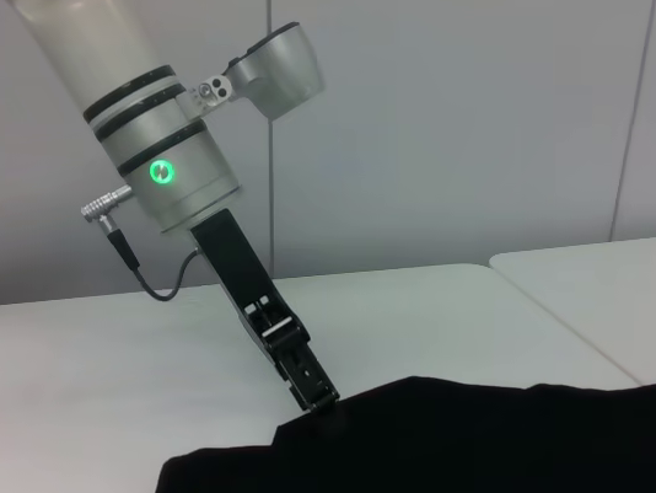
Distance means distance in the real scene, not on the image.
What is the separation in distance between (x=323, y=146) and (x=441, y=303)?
0.196 metres

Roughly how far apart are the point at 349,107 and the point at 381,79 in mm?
41

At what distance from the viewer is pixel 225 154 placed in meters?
0.719

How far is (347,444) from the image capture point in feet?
1.535

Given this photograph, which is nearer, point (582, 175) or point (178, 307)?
point (178, 307)

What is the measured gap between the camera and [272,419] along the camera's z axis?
1.631ft

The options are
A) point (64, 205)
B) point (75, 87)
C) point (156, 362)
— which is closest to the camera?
point (75, 87)

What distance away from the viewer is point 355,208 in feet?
2.527

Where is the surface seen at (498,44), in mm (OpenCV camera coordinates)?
(166, -197, 736)

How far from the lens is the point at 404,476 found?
1.446ft

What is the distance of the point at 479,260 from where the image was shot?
2.714 ft

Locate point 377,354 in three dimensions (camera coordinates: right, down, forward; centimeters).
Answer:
(3.9, 8.5, 58.0)

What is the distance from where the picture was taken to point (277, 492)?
42.6 centimetres

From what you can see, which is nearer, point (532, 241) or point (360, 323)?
point (360, 323)

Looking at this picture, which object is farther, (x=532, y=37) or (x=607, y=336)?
(x=532, y=37)

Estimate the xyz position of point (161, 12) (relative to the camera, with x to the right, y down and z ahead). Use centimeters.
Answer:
(-14.5, -20.4, 66.0)

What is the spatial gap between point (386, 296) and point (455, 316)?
2.70 inches

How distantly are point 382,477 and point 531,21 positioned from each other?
49.0 centimetres

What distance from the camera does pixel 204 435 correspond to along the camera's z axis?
47.9 cm

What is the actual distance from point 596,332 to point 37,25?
47.7cm

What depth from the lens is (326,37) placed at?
0.697m

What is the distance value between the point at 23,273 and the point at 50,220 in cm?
6.0

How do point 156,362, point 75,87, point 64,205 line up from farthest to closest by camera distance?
point 64,205, point 156,362, point 75,87
